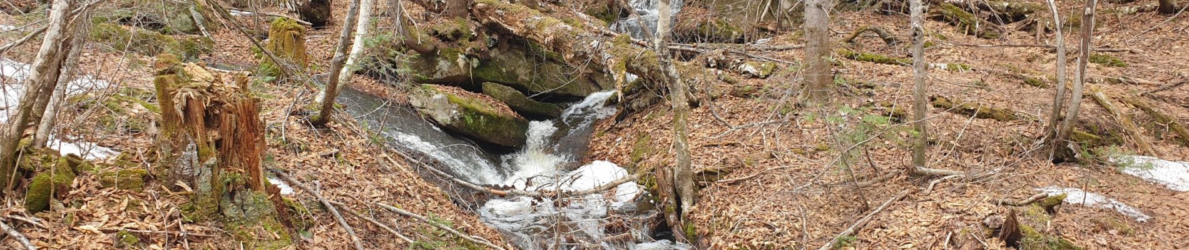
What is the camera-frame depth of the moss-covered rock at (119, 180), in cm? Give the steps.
Opposite edges: (98, 175), (146, 180)
Physical size across the view ≈ 29.6 cm
Apparent size = √((146 − 98)² + (180 − 175)²) = 48 px
Focal length ≈ 660 px
Distance from the camera = focal length × physical size ÷ apparent size = 660 × 29.6 ÷ 48 = 407.0 cm
